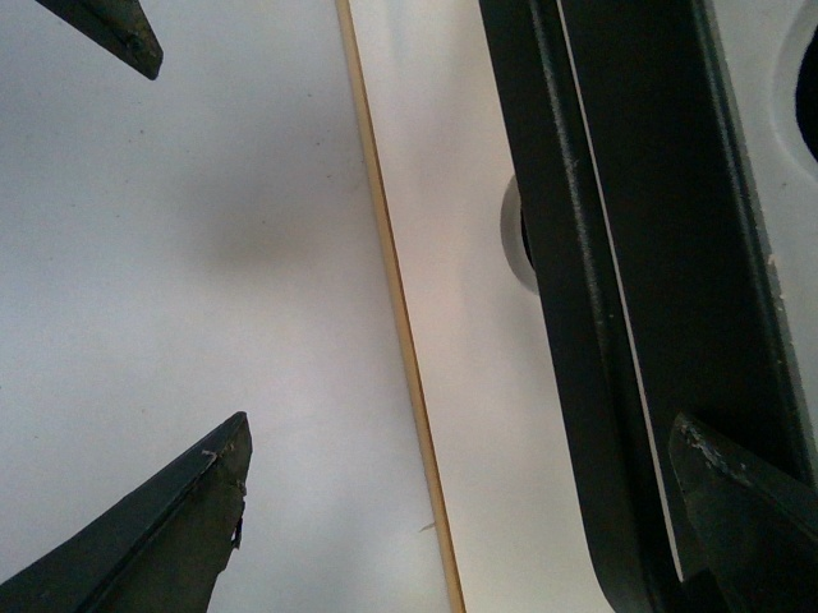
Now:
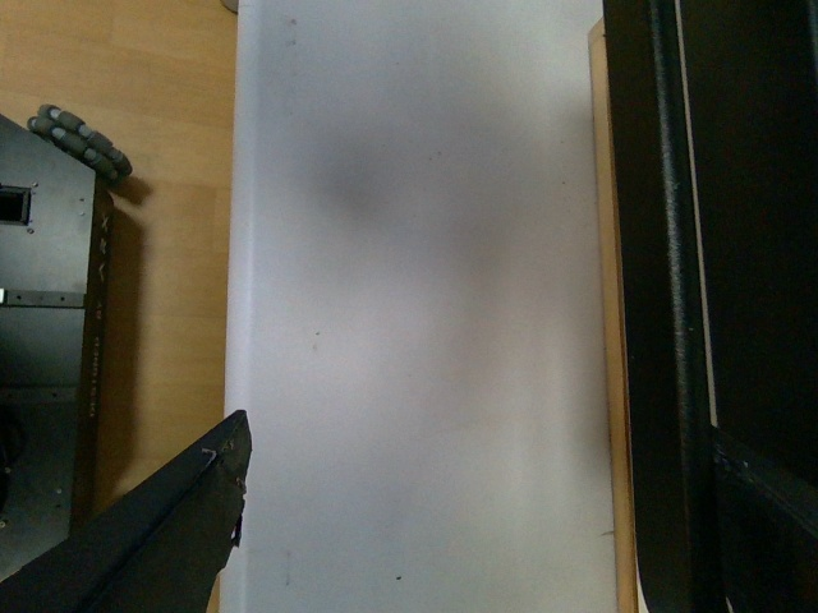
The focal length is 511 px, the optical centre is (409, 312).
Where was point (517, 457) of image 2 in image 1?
[305, 471]
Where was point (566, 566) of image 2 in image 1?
[384, 573]
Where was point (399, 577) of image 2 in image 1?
out of view
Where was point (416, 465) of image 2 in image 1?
hidden
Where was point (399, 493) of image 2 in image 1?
hidden
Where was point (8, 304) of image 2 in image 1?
out of view
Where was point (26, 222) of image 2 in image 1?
out of view
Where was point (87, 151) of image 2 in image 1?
out of view
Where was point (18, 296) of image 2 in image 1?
out of view
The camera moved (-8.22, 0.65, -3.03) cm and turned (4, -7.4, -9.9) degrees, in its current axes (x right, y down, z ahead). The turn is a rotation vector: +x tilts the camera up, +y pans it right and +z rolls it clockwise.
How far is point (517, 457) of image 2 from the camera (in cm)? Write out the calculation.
Match in image 1: (305, 471)
Lens distortion: small
Without the rotation = (305, 471) rotated by (-4, 7.4, 9.9) degrees = (342, 492)
Disparity in x = 342 - 517 = -175 px
Pixels from centre = 342 - 409 = -67 px
Depth = (focal length · move right - pixels from centre · move ahead) / disparity = (511 · (-8.22) - (-67) · (-3.03)) / (-175) = (-4200.42 - 203.01) / (-175) = -4403.43 / (-175) = 25.2 cm
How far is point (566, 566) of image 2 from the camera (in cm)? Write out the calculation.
Match in image 1: (384, 573)
Lens distortion: small
Without the rotation = (384, 573) rotated by (-4, 7.4, 9.9) degrees = (401, 616)
Disparity in x = 401 - 566 = -165 px
Pixels from centre = 401 - 409 = -8 px
Depth = (focal length · move right - pixels from centre · move ahead) / disparity = (511 · (-8.22) - (-8) · (-3.03)) / (-165) = (-4200.42 - 24.24) / (-165) = -4224.66 / (-165) = 25.6 cm
